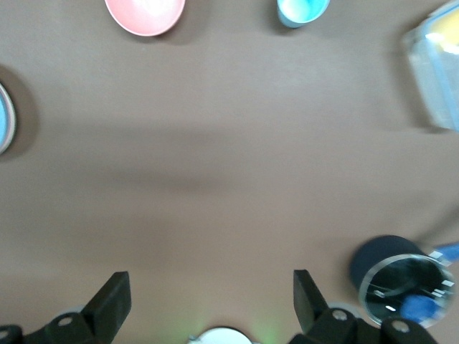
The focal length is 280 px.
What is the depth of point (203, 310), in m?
0.66
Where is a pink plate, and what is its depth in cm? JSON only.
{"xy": [140, 17], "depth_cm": 49.0}
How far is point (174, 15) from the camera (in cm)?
48.0
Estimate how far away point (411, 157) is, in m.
0.54
